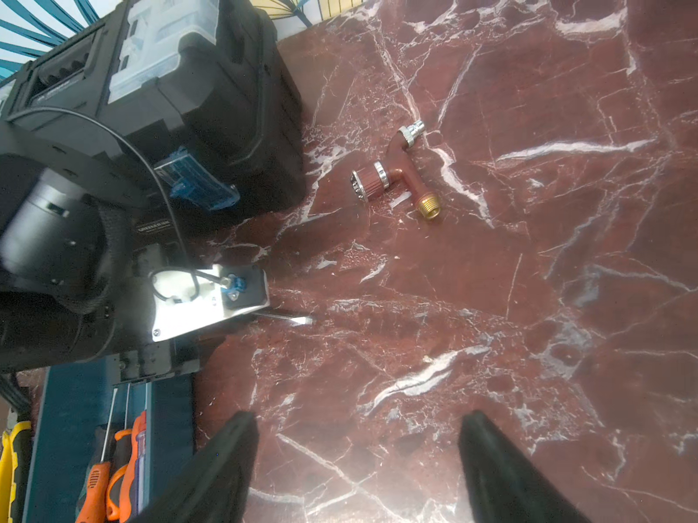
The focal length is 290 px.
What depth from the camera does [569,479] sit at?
0.712 ft

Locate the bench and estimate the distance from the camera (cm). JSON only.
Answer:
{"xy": [533, 272], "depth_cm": 26.6}

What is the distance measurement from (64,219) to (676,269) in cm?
41.7

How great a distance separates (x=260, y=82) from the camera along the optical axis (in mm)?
303

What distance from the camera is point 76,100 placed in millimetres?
282

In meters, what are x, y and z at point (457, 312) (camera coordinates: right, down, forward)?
(0.105, 0.045, 0.279)

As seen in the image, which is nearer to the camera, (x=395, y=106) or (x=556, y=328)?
(x=556, y=328)

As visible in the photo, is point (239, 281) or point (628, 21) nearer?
point (239, 281)

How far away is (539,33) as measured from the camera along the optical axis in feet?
1.104

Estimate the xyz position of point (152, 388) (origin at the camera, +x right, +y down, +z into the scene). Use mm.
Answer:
(-194, 117, 299)

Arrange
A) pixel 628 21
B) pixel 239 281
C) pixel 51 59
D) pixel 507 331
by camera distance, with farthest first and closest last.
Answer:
pixel 51 59 > pixel 628 21 > pixel 507 331 > pixel 239 281

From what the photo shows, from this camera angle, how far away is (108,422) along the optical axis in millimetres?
362

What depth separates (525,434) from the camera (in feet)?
0.769

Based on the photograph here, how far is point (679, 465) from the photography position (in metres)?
0.199

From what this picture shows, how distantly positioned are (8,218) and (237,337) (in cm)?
24.2

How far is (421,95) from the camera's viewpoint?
14.57 inches

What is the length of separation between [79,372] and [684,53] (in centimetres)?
74.6

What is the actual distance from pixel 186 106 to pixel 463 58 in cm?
32.7
